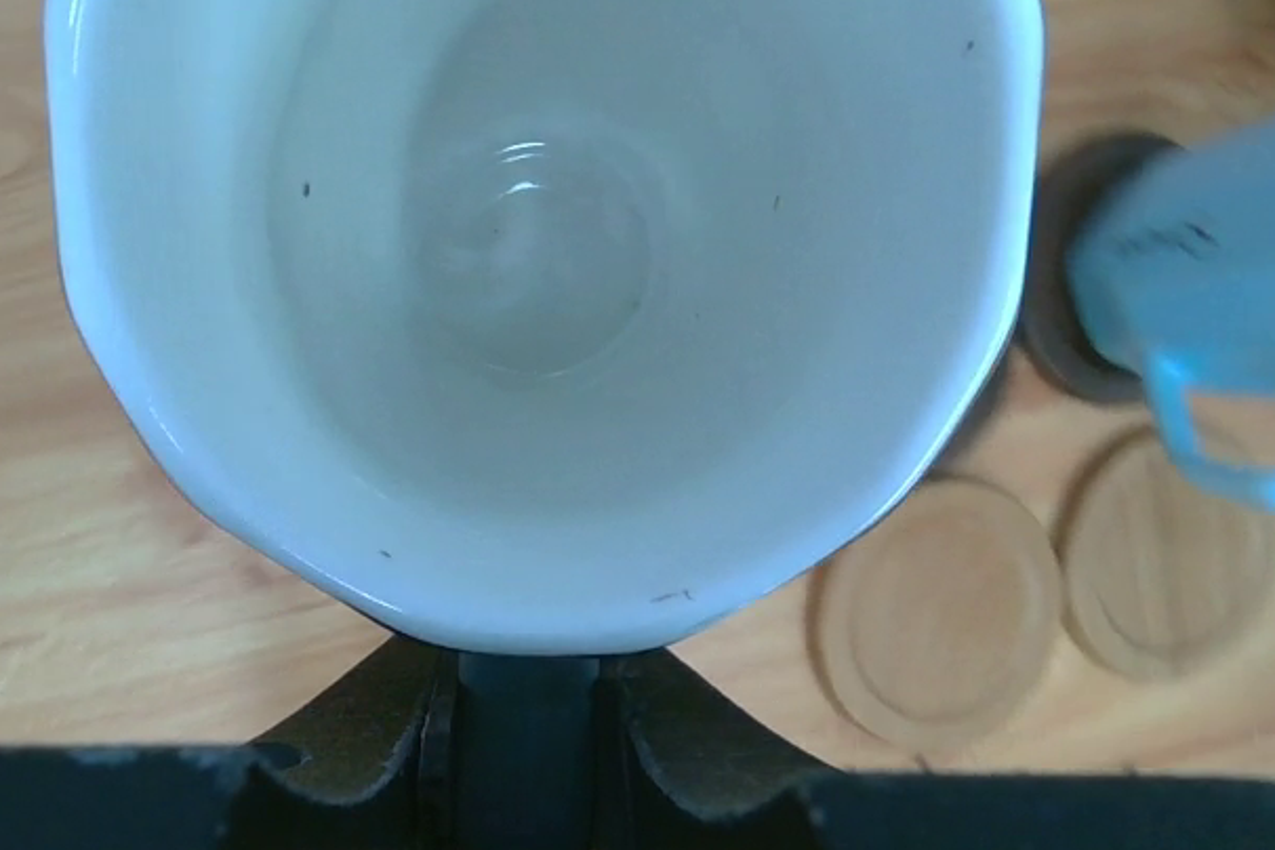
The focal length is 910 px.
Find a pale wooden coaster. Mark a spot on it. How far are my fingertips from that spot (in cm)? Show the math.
Where the fingertips would meet: at (527, 581), depth ≈ 14.9 cm
Pale wooden coaster: at (937, 611), depth ≈ 29.7 cm
Ahead = object depth − fingertip depth = 29.7 − 14.9 = 14.8 cm
Right of the fingertips ≈ 13.3 cm
Down from the fingertips ≈ 2.7 cm
Total distance = √(ahead² + right² + down²) = √(14.8² + 13.3² + 2.7²) = 20.1 cm
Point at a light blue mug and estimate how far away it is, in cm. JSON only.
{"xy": [1242, 253], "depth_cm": 22.6}
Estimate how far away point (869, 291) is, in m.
0.092
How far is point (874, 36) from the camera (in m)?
0.089
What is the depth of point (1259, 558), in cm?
32.3
